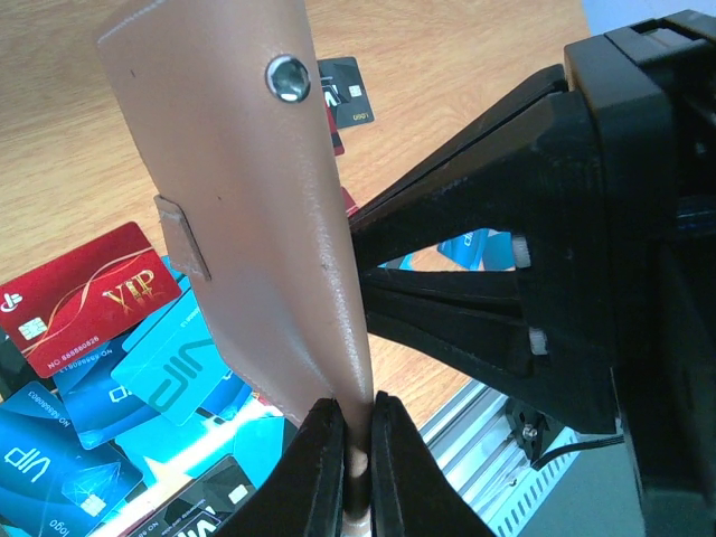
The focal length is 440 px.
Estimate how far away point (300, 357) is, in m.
0.09
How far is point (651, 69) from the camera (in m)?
0.07
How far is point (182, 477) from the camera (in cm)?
27.3
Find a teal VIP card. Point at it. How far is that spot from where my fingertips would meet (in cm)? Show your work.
Where the fingertips would meet: at (357, 420), depth: about 9.5 cm
Teal VIP card: at (172, 369), depth: about 26.8 cm
Ahead = object depth - fingertip depth = 26.8 - 9.5 = 17.3 cm
Right of the fingertips: about -11.2 cm
Down from the fingertips: about 3.1 cm
Straight-line distance = sqrt(ahead^2 + right^2 + down^2) = sqrt(17.3^2 + (-11.2)^2 + 3.1^2) = 20.8 cm
